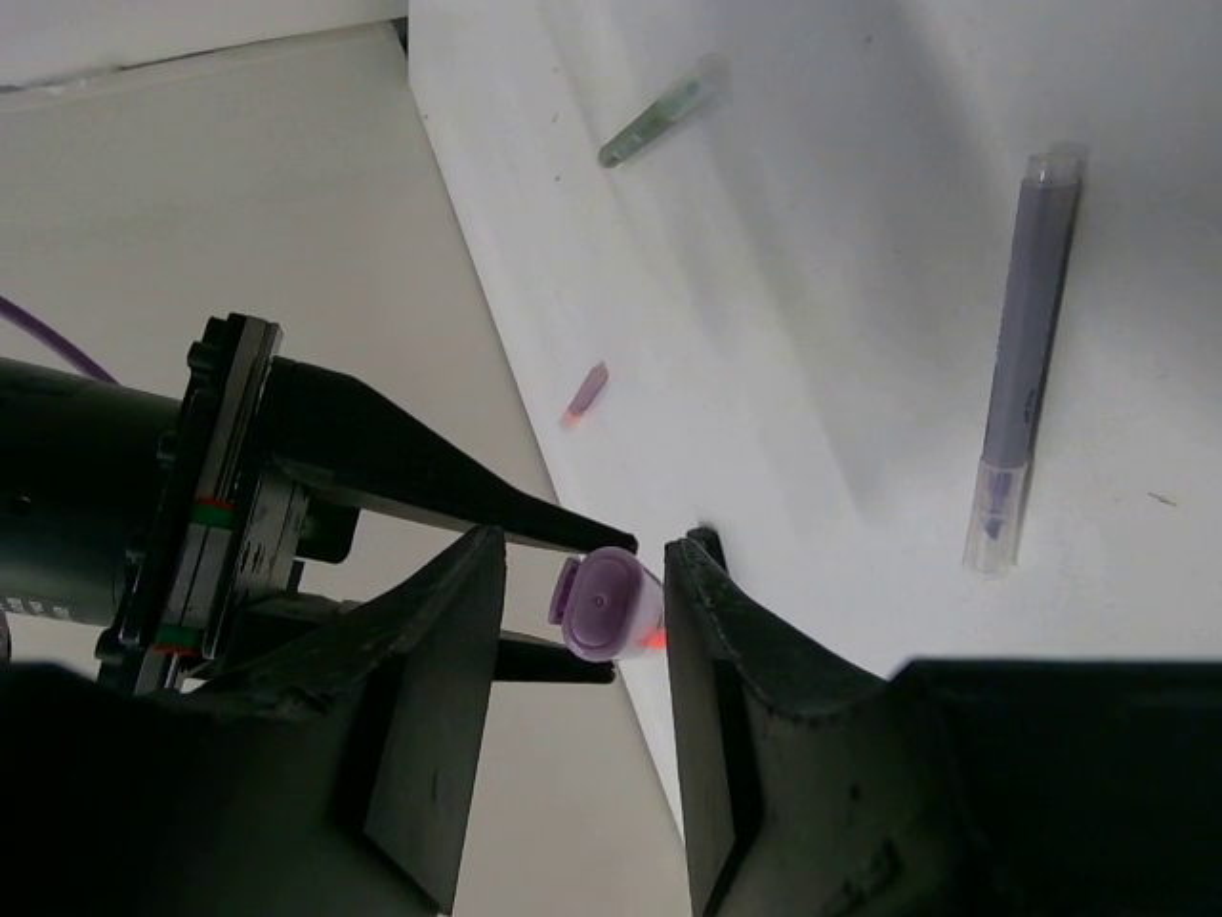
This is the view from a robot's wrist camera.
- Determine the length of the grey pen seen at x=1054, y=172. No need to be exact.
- Maybe 12 centimeters.
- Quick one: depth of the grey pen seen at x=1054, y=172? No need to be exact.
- I'd estimate 17 centimeters.
